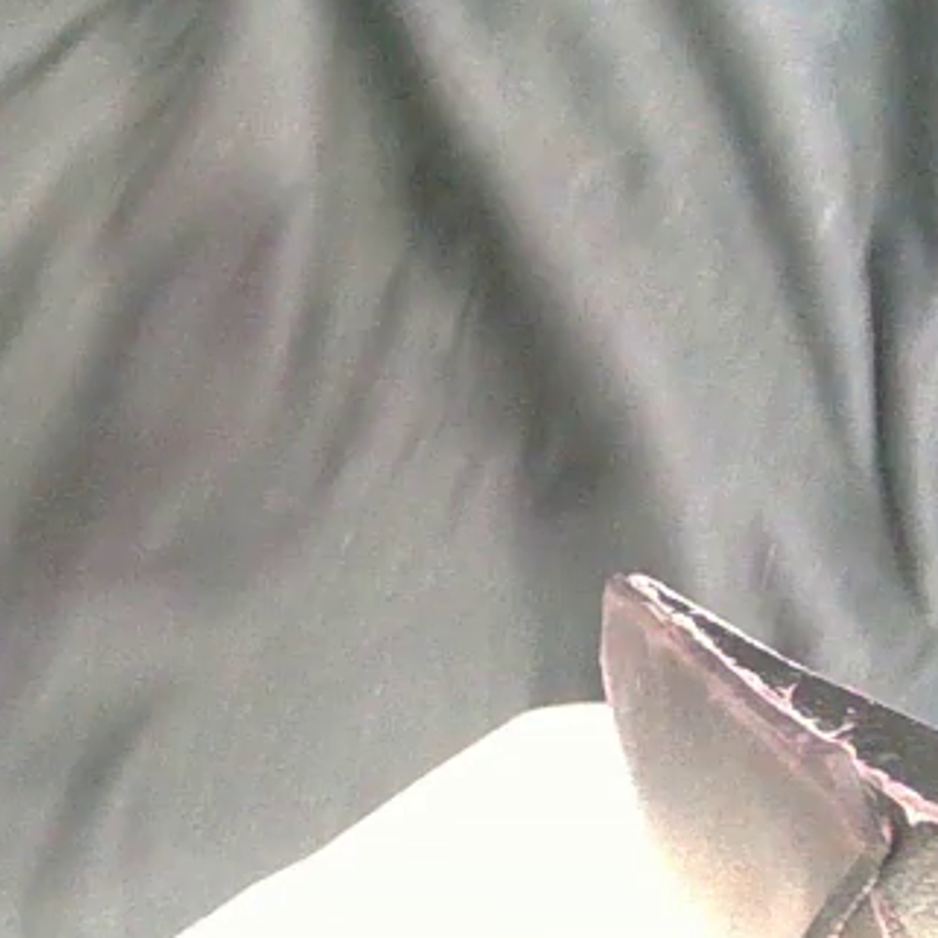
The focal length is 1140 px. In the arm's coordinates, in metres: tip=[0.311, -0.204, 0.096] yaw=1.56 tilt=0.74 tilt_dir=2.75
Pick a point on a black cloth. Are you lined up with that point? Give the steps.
Black cloth: at (340, 229)
Where the gripper would land if lowered vertically: (139, 464)
Offset right in the image ≈ 0.044 m
Offset up in the image ≈ 0.046 m
Image right, in the arm's axes = (cos(yaw), sin(yaw)) = (cos(1.56), sin(1.56)) = (0.011, 1.000)
Image up, in the arm's axes = (-sin(yaw), cos(yaw)) = (-1.000, 0.011)
Move = offset right × image right + offset up × image up = 0.044 × (0.011, 1.000) + 0.046 × (-1.000, 0.011) = (-0.046, 0.045) m
Goal = tip + move = (0.311, -0.204) + (-0.046, 0.045) = (0.265, -0.159) m
Length of the move = √((-0.046)² + 0.045²) = 0.064 m
Lined up (within 0.02 m)? 0.064 ≥ 0.02, so no
